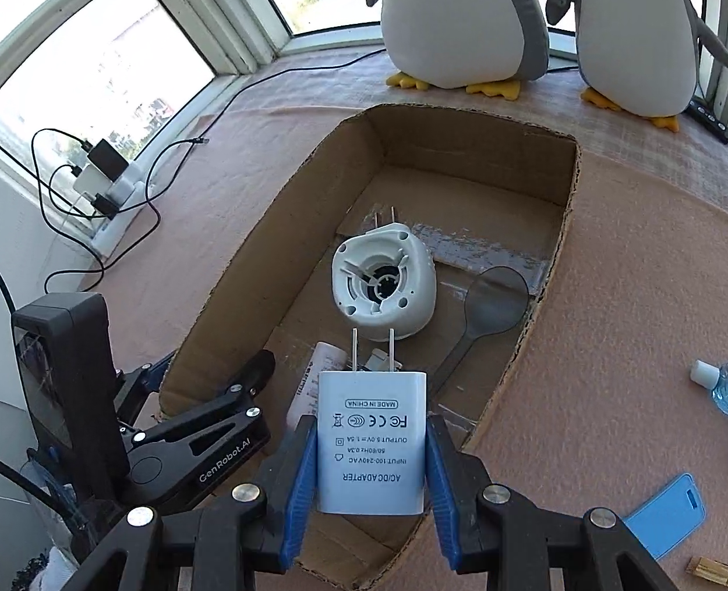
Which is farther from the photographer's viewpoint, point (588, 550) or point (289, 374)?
point (289, 374)

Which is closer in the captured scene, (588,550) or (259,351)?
(588,550)

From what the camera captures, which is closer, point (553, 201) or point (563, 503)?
point (563, 503)

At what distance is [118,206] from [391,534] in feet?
1.734

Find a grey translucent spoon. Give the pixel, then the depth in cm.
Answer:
(486, 316), 20.2 cm

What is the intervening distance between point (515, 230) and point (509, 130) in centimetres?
6.7

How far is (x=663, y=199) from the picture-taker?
195 mm

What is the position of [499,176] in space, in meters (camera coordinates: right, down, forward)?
(0.095, -0.087, 0.234)

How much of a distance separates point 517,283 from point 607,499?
137 mm

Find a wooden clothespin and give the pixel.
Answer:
(718,573)

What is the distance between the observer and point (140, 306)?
1.118 feet

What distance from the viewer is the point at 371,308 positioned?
0.183 m

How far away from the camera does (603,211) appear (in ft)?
0.689

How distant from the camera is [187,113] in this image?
0.529 m

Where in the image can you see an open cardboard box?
(485,195)

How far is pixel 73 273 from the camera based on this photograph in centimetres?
40.1

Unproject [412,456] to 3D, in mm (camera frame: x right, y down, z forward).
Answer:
(14, 47, 97)

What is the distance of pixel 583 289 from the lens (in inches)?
7.56

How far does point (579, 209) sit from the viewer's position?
0.713 feet

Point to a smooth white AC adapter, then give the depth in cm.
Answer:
(370, 444), 9.9 cm

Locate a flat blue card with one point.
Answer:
(663,513)

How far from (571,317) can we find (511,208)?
3.42 inches

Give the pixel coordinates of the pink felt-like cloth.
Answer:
[660, 307]
